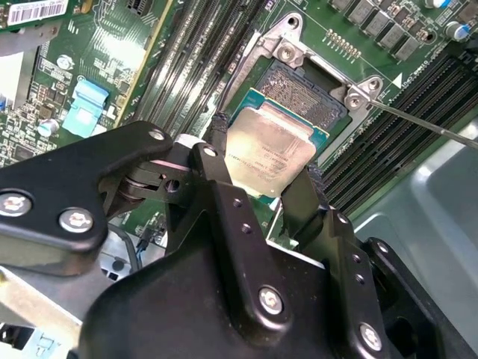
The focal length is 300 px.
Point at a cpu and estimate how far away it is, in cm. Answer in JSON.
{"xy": [272, 149], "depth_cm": 14.2}
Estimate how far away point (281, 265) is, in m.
0.08
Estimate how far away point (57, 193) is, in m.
0.06
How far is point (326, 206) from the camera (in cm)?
12.7
